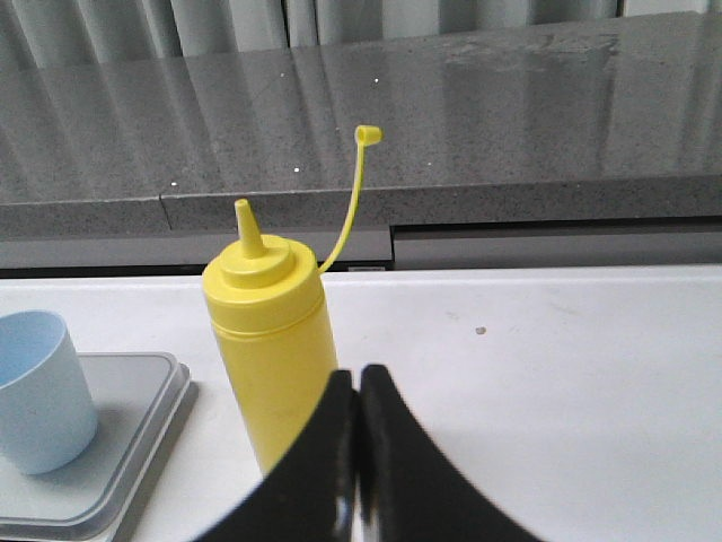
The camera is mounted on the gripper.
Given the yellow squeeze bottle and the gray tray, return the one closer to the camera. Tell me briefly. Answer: Should be the yellow squeeze bottle.
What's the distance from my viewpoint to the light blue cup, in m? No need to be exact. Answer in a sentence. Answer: It's about 0.33 m away.
